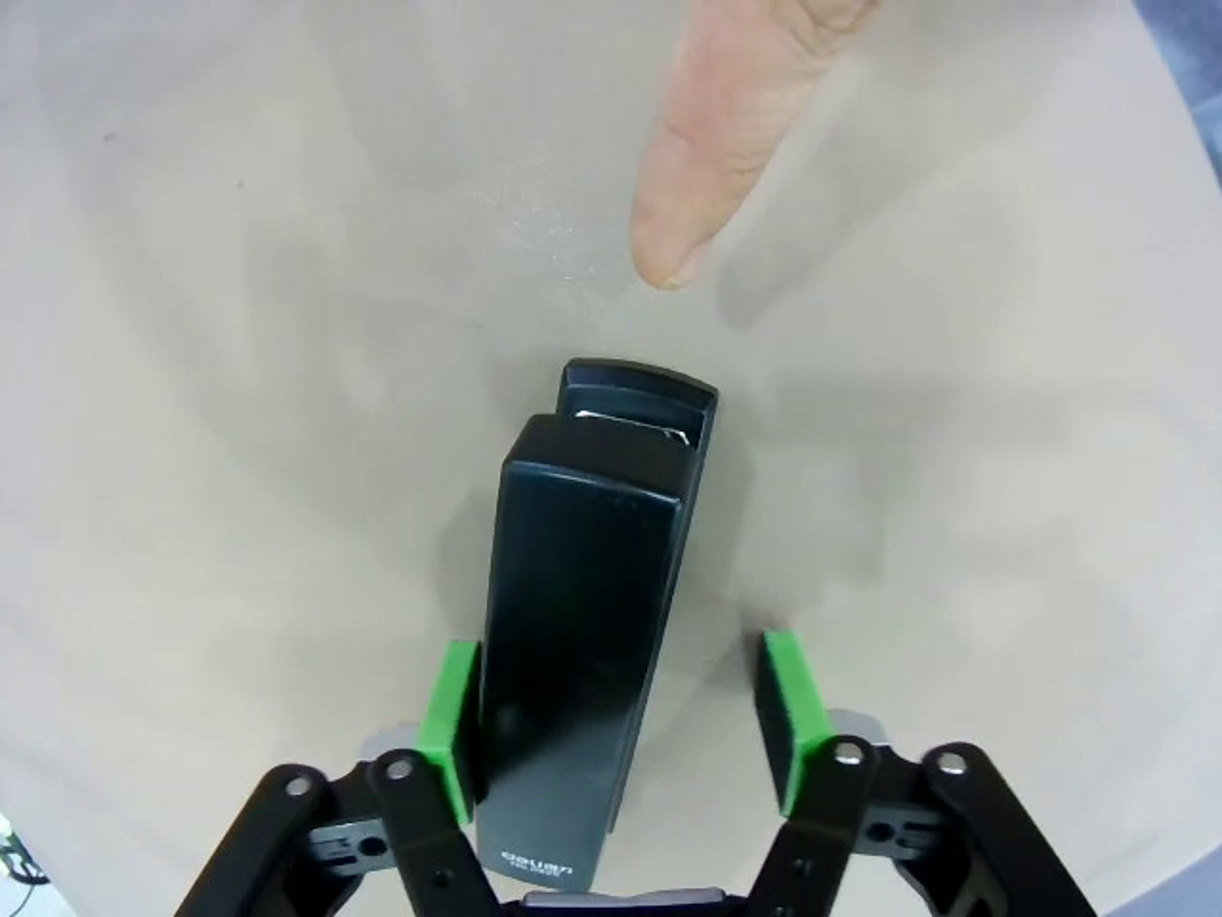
Does a 50 mm opening suffice to grasp the black stapler near (583, 652) across its width?
Yep
